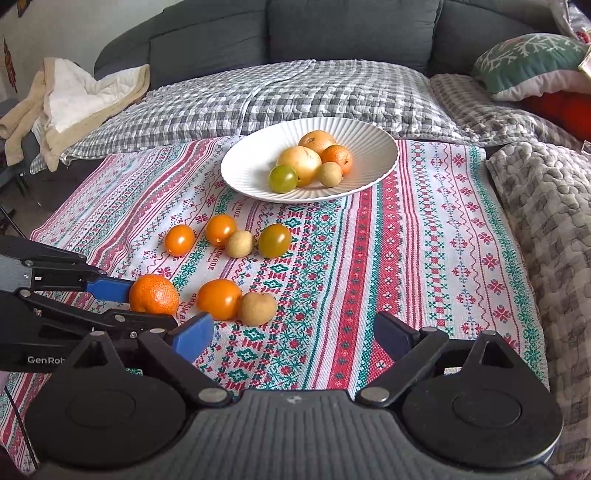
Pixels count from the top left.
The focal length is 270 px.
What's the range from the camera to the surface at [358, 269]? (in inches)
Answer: 8.9 in
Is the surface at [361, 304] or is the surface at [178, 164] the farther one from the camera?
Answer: The surface at [178, 164]
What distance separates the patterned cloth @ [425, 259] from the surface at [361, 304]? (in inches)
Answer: 3.0 in
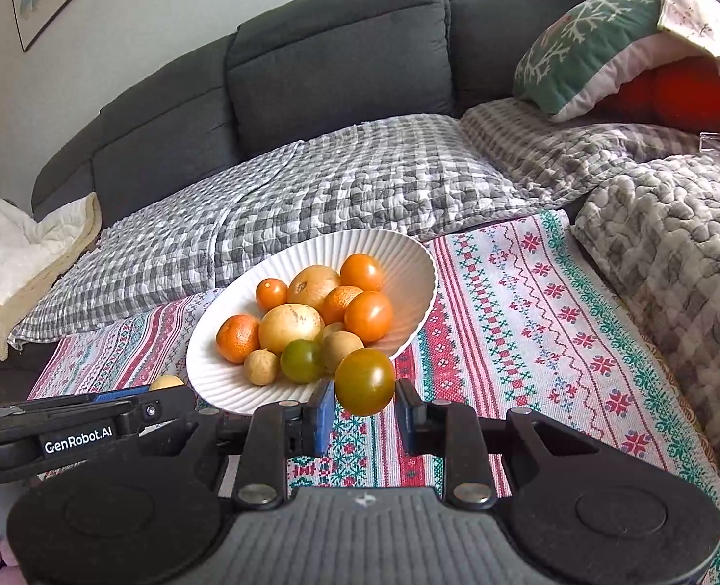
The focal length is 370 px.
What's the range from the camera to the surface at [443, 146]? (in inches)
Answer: 18.9 in
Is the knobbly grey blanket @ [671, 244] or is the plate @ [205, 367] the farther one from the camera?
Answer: The plate
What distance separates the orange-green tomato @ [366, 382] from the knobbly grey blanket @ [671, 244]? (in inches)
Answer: 9.0 in
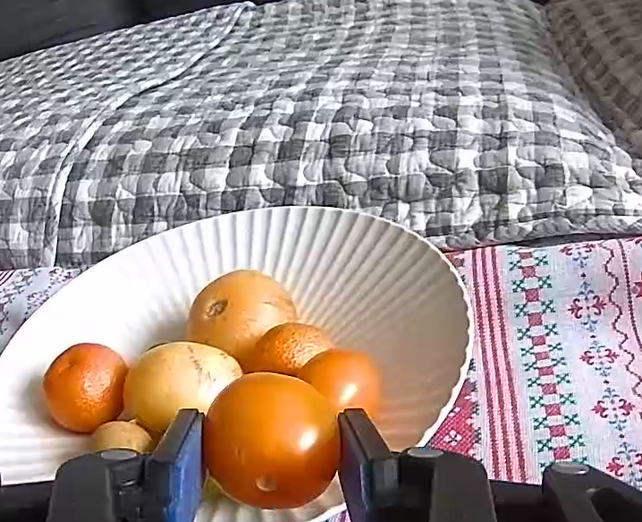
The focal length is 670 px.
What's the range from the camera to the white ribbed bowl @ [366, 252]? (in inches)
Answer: 12.5 in
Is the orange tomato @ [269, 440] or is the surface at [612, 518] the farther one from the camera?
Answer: The orange tomato @ [269, 440]
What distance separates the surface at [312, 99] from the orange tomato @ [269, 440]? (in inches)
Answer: 13.2 in
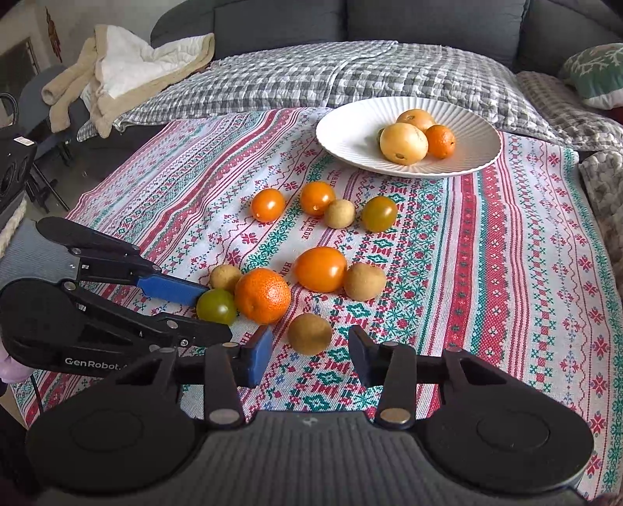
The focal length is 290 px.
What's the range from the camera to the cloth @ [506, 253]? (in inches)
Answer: 7.9 in
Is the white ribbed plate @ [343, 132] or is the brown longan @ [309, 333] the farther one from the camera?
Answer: The white ribbed plate
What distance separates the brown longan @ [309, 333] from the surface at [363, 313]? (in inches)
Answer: 1.8 in
